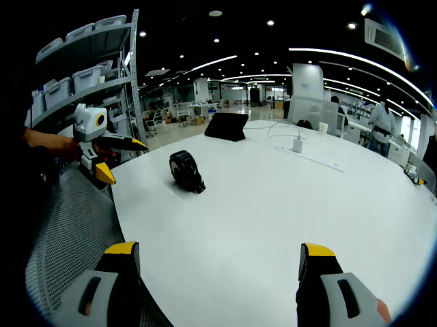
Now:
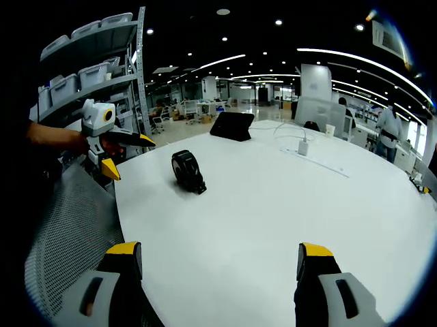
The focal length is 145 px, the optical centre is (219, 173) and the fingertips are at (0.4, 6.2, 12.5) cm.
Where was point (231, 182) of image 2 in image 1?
[229, 181]
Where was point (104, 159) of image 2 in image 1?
[98, 163]
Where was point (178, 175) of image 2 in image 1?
[176, 175]
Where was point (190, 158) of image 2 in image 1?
[188, 158]
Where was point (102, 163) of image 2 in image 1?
[96, 168]
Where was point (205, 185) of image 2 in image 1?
[204, 185]
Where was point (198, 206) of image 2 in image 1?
[197, 205]
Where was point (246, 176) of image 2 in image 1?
[243, 175]
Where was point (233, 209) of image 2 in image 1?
[233, 207]
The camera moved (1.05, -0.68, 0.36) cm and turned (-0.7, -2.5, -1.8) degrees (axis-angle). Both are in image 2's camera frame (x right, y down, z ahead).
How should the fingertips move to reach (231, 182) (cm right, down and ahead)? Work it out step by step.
In image 1: (229, 181)
Lens distortion: small
Corrected for the turn = (229, 181) rotated by (0.7, 2.5, 1.8) degrees = (235, 180)
Parallax in x = 235 - 231 = 4 px, too small to triangulate
Depth by eye ~ 36.0 cm
Right of the camera = (x - centre x) * depth / focal length = (231 - 219) * 36.0 / 145 = 3.0 cm
Down from the camera = (y - centre y) * depth / focal length = (182 - 173) * 36.0 / 145 = 2.2 cm
From the fingertips = (right, down, depth) - fingertips = (3.0, 2.2, 36.0) - (0.4, 6.2, 12.5) = (2.6, -4.0, 23.5) cm
If I closed now, would that point be between the fingertips? no
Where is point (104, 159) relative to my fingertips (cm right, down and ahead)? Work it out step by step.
In image 1: (98, 163)
Lens distortion: too large to triangulate
Depth by eye ~ 20.1 cm
Right of the camera ~ -21.0 cm
Down from the camera ~ -2.6 cm
From the fingertips = (right, down, depth) - fingertips = (-21.0, -2.6, 20.1) - (0.4, 6.2, 12.5) = (-21.4, -8.8, 7.6) cm
If I closed now, would that point be between the fingertips? no
